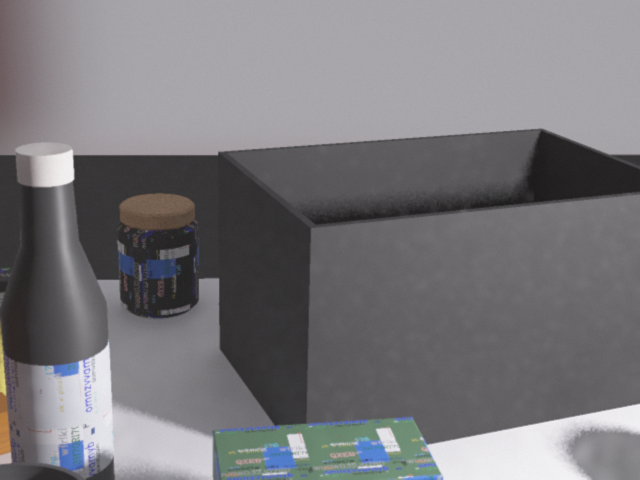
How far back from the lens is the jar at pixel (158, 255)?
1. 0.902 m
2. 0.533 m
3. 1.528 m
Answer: 1
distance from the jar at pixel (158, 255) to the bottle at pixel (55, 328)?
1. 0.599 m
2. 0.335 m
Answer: 2
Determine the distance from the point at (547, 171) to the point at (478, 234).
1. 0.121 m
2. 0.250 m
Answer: 2
